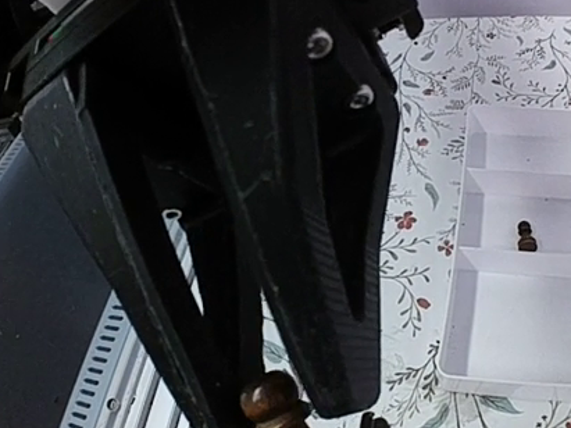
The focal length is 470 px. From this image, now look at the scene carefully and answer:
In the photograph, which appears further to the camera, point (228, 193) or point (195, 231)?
point (195, 231)

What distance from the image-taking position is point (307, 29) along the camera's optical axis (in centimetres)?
7.5

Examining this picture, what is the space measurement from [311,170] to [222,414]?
0.151 ft

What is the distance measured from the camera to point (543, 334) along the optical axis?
30.1cm

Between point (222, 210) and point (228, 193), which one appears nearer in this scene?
point (228, 193)

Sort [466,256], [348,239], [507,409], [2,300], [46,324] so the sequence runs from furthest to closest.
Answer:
[2,300], [46,324], [466,256], [507,409], [348,239]

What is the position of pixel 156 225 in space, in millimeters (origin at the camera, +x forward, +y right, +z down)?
(87, -24, 2)

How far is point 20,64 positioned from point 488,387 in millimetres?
307

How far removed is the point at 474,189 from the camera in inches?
15.38

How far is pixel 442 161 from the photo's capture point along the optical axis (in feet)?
1.419

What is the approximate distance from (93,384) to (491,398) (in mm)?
326

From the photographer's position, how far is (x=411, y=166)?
1.439 feet

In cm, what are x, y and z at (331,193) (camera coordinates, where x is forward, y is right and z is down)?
(10.4, 1.0, -0.4)

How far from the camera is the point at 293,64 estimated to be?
7.0cm

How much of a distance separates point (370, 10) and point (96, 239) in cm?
8.4

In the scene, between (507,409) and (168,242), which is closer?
(168,242)

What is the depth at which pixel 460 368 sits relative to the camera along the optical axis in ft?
1.007

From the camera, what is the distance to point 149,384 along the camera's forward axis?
36.9 cm

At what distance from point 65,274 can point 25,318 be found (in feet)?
0.222

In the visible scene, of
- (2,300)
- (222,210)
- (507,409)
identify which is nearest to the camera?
(222,210)

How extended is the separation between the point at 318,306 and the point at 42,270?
51.1 cm

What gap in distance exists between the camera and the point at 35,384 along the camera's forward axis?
15.62 inches

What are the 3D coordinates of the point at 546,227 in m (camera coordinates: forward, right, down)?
(0.352, 0.216, 0.013)
